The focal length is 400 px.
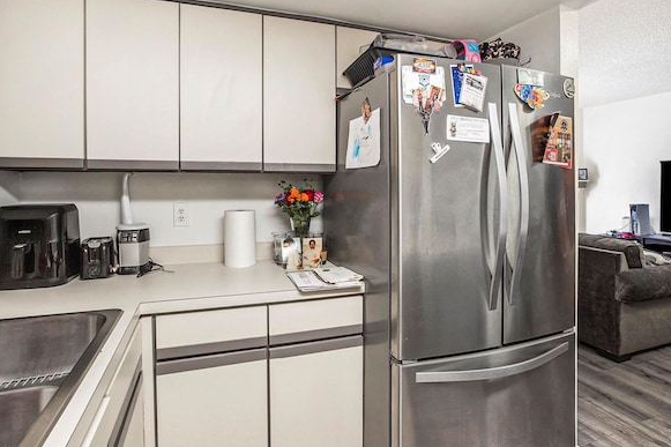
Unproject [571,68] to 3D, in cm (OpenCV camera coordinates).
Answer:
(112, -73, 184)

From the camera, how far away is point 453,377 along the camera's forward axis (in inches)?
58.5

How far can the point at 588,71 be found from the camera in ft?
12.9

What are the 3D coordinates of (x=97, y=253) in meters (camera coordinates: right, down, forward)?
(-1.07, 0.13, 1.82)

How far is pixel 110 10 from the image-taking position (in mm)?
1702

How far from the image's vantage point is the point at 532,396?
5.43ft

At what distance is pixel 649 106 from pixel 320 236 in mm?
5360

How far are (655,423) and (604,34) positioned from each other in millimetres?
2727

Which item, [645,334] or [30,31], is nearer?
[30,31]

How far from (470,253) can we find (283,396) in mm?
943

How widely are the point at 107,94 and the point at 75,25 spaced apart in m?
0.29

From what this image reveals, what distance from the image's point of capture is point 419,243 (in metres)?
1.46

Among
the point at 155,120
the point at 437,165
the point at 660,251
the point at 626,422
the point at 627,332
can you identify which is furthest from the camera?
the point at 660,251

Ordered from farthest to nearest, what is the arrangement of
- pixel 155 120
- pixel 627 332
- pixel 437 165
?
pixel 627 332 > pixel 155 120 > pixel 437 165

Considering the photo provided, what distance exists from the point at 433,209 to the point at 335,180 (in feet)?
2.50

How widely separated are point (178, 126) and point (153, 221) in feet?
1.86

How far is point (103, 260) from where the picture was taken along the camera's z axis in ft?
6.01

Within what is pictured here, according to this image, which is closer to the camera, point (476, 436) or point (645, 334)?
point (476, 436)

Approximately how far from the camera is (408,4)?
188 centimetres

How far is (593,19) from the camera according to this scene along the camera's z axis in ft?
9.06

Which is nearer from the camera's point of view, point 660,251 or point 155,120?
point 155,120

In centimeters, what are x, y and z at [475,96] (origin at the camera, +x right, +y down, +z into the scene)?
(53, -48, 149)

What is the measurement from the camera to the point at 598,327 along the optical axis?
3034 mm
